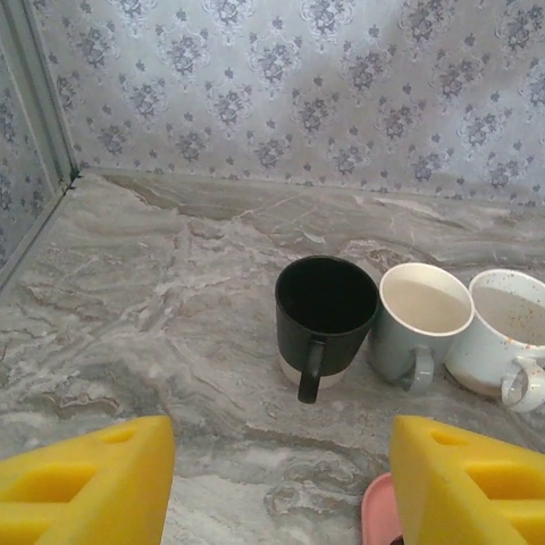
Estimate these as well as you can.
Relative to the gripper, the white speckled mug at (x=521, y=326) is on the right.
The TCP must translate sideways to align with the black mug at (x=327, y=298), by 0.043 meters to the right.
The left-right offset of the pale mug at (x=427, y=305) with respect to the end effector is 0.133 meters to the right.
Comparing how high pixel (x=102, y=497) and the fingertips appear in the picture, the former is lower.
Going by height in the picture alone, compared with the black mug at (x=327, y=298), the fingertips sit lower.
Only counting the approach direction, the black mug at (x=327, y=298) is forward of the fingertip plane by 0.297 meters.
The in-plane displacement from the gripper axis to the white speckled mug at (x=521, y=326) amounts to 0.234 meters to the right and 0.160 meters down.
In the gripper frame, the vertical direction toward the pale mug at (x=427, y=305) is down.
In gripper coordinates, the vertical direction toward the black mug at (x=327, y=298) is down.
